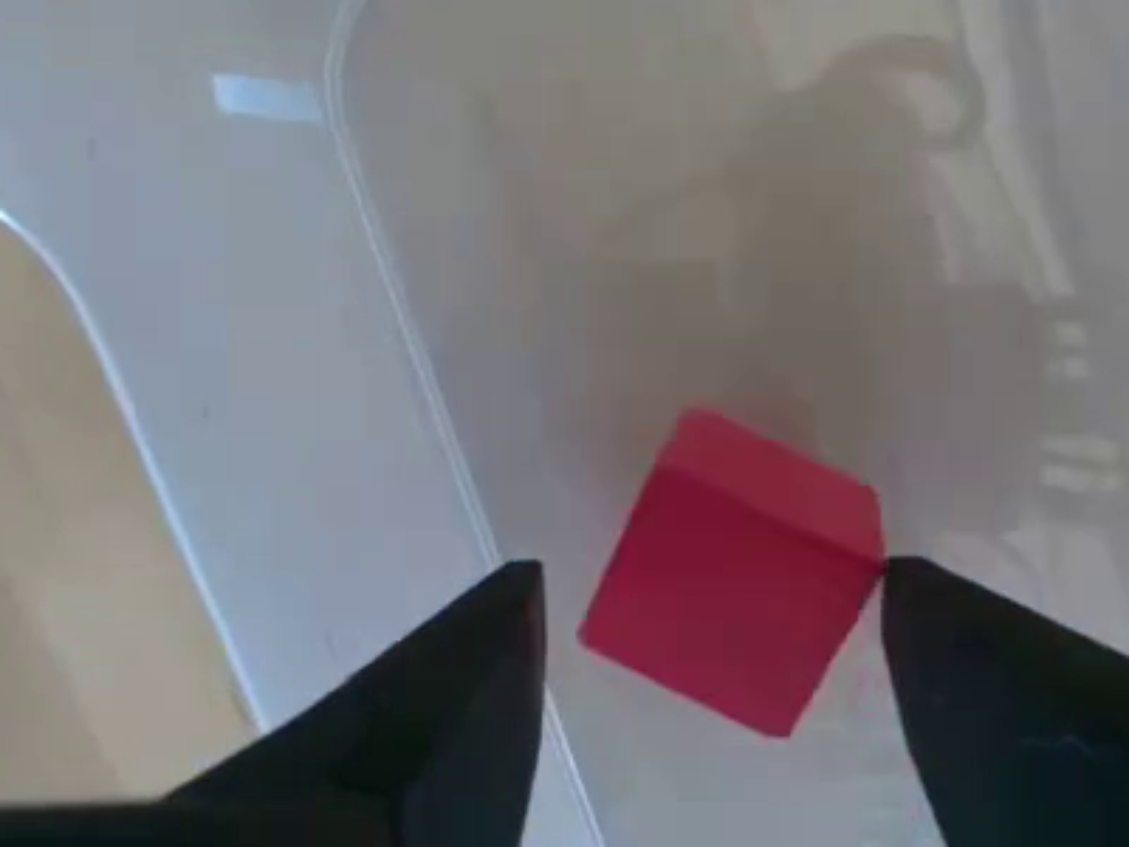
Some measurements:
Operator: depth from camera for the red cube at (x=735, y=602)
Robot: 11 cm
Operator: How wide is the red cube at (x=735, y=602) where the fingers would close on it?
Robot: 3 cm
